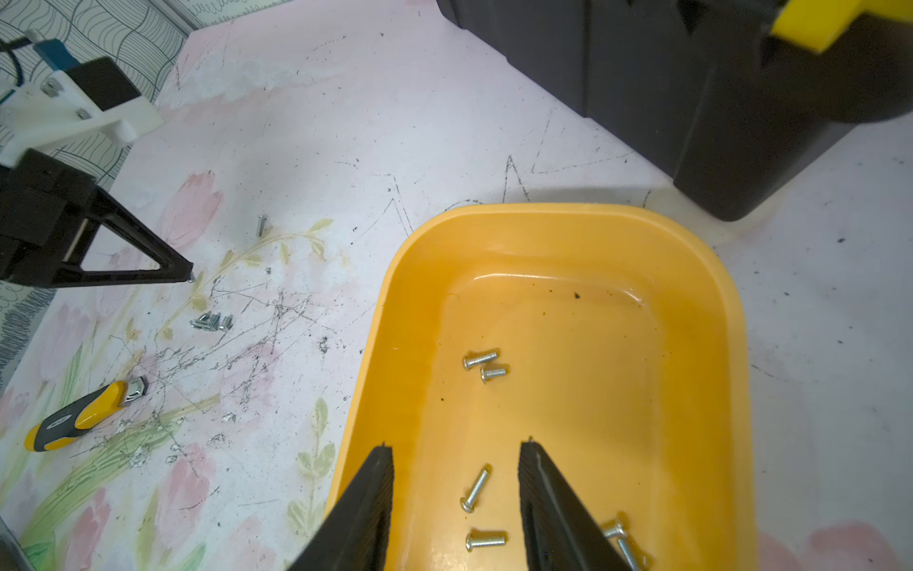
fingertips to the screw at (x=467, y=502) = 0.12 m
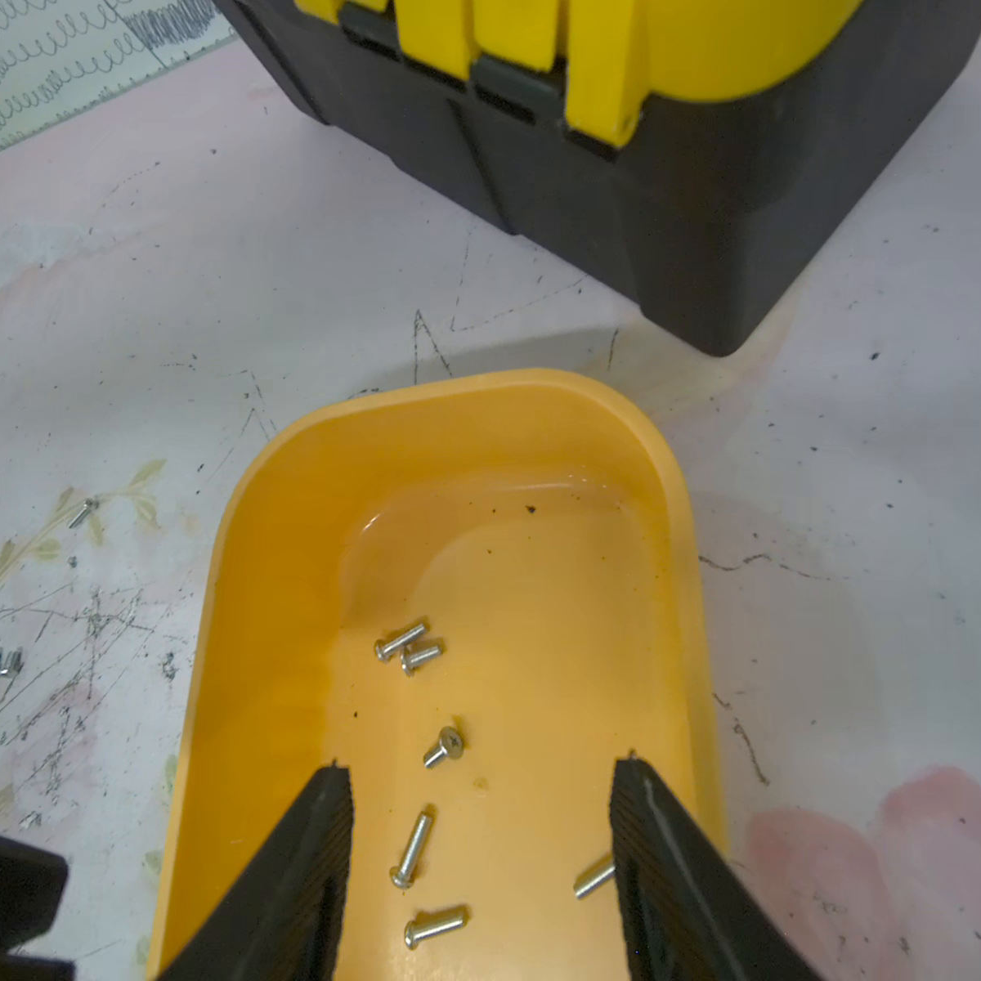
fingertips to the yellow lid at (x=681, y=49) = 0.12 m
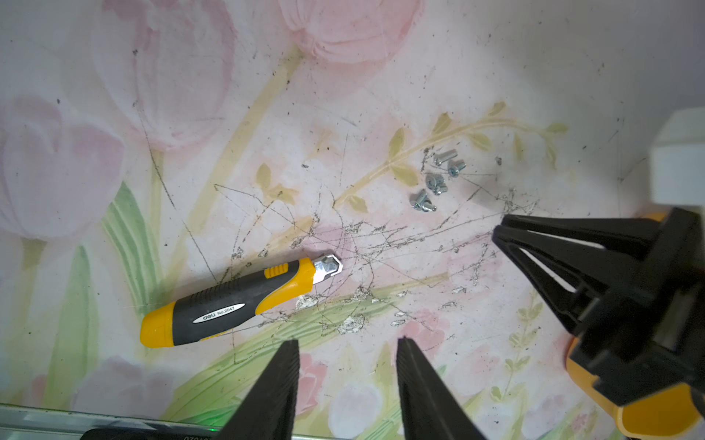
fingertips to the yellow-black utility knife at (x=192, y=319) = 0.15 m
